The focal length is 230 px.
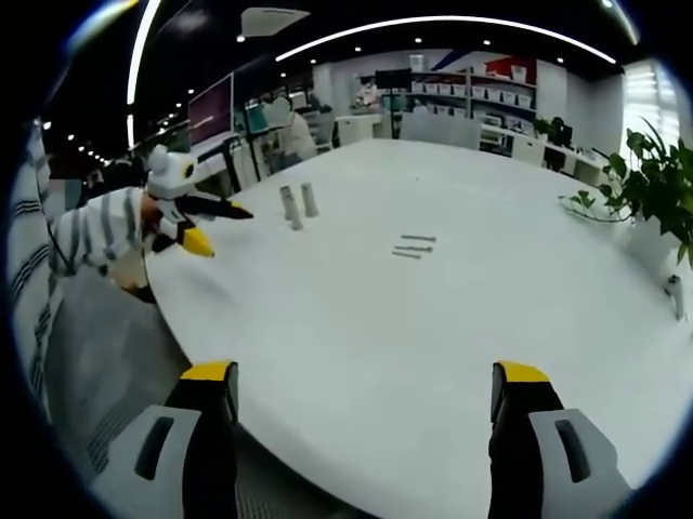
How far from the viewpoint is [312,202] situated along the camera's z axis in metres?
0.410

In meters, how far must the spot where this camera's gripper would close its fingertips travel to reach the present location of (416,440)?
0.083

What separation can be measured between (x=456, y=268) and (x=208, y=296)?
342 mm

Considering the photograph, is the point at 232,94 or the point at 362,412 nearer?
the point at 362,412

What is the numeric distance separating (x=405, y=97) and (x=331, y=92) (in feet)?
5.879

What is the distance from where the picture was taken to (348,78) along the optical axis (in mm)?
4194

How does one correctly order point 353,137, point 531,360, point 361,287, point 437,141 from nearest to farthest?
point 531,360, point 361,287, point 437,141, point 353,137

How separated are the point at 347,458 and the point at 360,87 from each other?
19.440 ft

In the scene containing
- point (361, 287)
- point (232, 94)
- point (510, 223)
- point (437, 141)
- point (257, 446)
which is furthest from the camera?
point (437, 141)

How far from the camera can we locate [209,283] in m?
0.297

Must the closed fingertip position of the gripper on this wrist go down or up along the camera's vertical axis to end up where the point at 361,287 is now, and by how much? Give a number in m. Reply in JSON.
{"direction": "up", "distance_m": 0.035}

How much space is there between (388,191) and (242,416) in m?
0.479

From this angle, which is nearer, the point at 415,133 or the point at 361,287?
the point at 361,287

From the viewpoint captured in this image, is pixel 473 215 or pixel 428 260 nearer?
pixel 428 260

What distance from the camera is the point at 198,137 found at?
26.00 inches

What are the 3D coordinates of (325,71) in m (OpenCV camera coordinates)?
(-0.801, -4.779, 4.166)

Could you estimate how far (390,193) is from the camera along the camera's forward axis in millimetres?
483

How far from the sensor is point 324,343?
21.3cm

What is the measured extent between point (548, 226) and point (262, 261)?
0.534m

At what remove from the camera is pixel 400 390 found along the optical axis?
0.555 ft

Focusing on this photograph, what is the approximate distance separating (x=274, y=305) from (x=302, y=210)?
0.252m

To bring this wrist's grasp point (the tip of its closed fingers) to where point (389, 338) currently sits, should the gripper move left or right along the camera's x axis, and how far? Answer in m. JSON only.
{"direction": "right", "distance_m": 0.026}

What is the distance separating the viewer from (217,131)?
60.8 cm

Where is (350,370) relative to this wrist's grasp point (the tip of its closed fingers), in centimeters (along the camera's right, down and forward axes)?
(-1.1, 3.2, 6.4)

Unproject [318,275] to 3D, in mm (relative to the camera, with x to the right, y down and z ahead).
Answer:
(-50, 14, 293)

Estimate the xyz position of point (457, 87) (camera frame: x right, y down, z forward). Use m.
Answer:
(2.107, -3.757, 3.431)

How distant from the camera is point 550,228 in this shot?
0.336 metres
